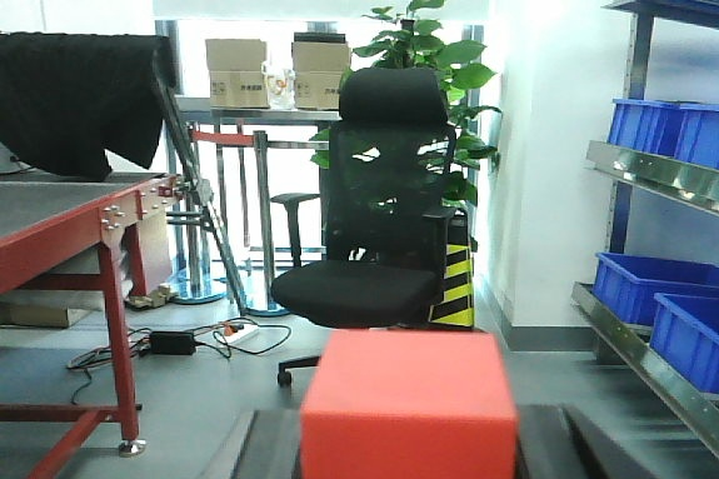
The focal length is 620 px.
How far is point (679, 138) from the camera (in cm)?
165.9
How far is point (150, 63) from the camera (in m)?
1.818
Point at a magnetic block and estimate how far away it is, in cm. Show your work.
Position in the image: (409, 457)
Opposite edges: (300, 455), (514, 462)
Apparent size = √((514 - 300)² + (462 - 455)²) = 214 px
Real size ≈ 3.0 cm
Distance = focal length · real size / apparent size = 620 · 3.0 / 214 = 8.7 cm
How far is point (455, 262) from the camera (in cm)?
244.8
